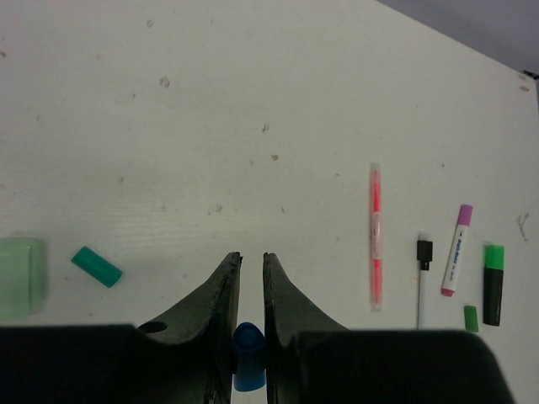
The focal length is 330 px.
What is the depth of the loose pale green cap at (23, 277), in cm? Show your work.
Actual size ≈ 4.8 cm
Opposite edges: (23, 236), (23, 317)
Apparent size = 317 - 236 = 81 px
Depth = focal length * actual size / apparent size = 330 * 4.8 / 81 = 19.6 cm
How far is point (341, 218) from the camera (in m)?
0.325
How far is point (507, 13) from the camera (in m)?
0.440
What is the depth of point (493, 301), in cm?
42.3
